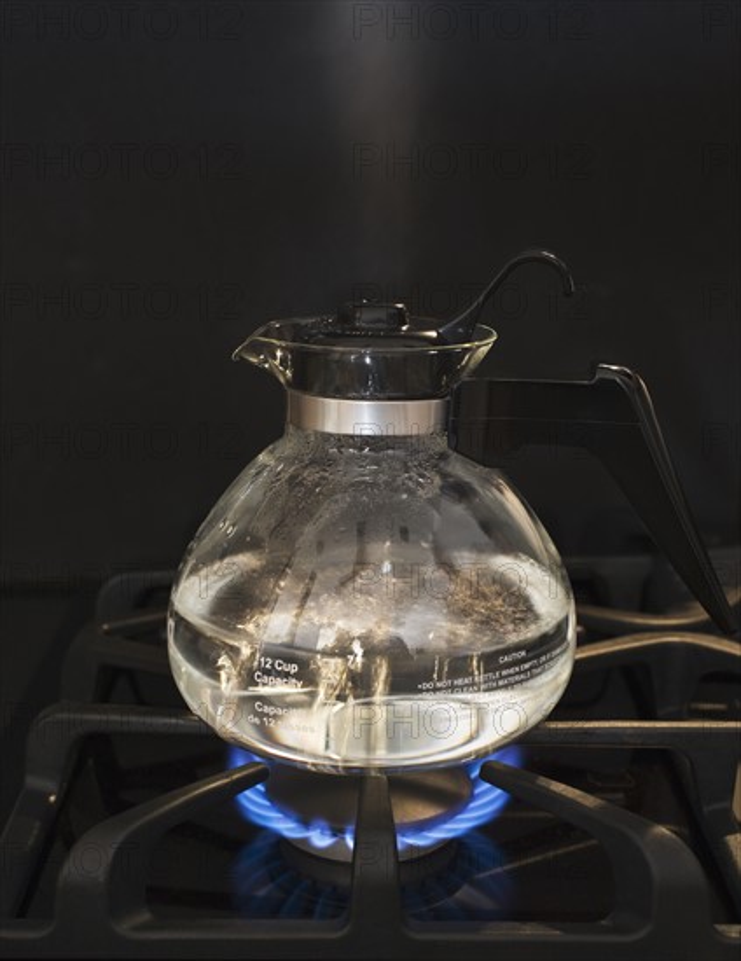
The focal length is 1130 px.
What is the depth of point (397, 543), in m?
0.56
